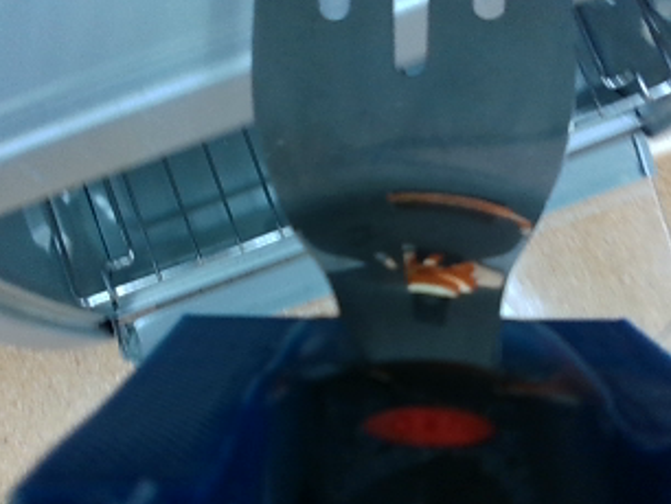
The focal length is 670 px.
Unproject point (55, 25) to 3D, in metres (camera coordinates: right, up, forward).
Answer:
(-0.071, 0.058, 0.174)

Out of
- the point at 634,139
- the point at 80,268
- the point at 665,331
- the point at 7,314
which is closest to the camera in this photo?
the point at 7,314

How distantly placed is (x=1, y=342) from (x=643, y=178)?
1.011 feet

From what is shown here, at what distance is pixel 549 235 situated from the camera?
410mm

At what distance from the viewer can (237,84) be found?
0.580 ft

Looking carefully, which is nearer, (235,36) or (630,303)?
(235,36)

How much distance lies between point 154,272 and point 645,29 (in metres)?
0.233

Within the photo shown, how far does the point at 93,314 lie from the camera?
0.991 feet

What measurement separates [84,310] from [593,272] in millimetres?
289

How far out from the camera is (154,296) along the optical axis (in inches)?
12.99

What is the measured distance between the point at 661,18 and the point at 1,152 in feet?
0.832

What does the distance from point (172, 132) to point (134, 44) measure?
24 mm

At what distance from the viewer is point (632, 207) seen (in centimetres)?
41.0

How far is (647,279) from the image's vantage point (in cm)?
40.6

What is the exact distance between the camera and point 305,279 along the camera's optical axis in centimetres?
34.1

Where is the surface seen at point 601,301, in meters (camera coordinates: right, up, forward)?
(0.161, -0.030, 0.405)

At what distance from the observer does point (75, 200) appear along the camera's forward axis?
0.955 feet

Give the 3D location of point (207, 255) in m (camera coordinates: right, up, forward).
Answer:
(-0.055, -0.001, 0.286)

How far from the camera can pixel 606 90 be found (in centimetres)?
29.6

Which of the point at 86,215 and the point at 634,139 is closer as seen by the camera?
the point at 86,215

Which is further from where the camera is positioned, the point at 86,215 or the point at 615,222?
the point at 615,222

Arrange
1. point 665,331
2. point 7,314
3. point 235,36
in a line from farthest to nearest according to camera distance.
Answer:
1. point 665,331
2. point 7,314
3. point 235,36
